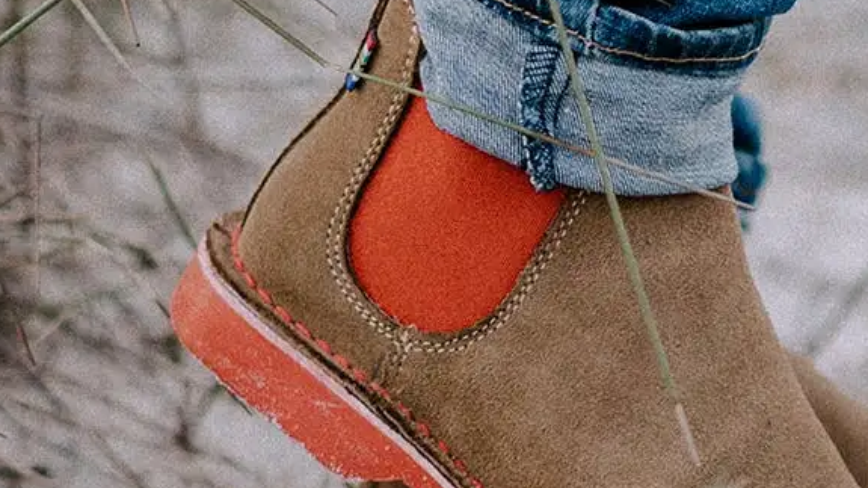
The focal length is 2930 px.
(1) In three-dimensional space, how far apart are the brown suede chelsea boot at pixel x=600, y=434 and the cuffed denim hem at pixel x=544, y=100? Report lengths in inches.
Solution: 3.9 in
